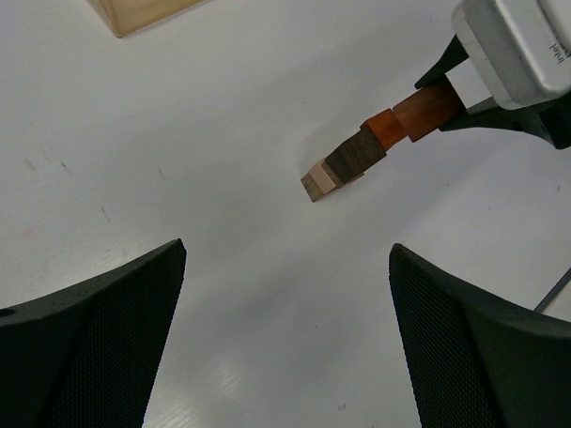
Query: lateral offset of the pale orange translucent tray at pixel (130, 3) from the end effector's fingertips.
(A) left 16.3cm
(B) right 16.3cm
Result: A
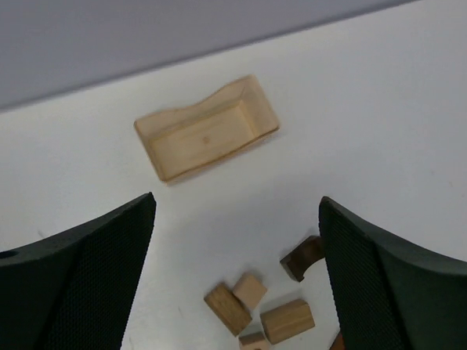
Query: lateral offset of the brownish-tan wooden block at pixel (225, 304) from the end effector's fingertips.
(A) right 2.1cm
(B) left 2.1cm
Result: B
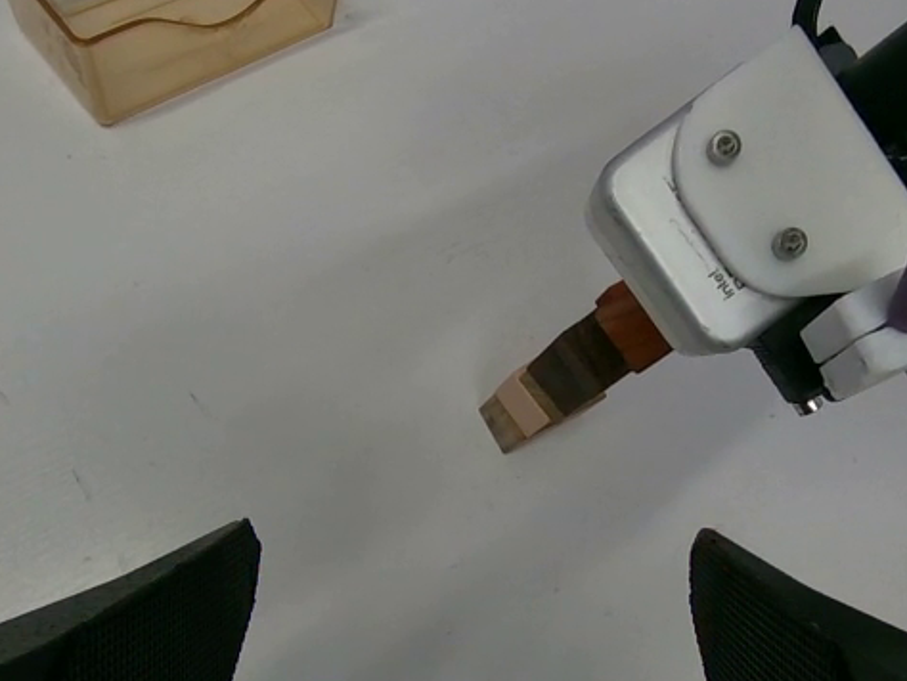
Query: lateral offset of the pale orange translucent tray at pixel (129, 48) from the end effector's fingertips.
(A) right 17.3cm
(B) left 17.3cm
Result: B
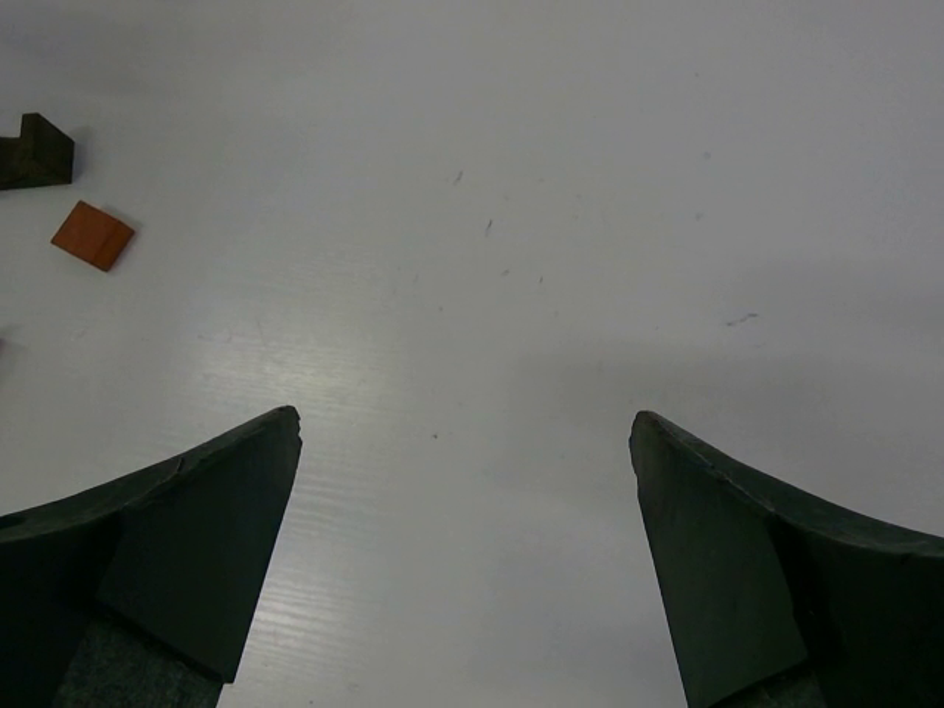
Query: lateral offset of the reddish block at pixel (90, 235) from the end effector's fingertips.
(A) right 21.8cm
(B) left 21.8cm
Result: B
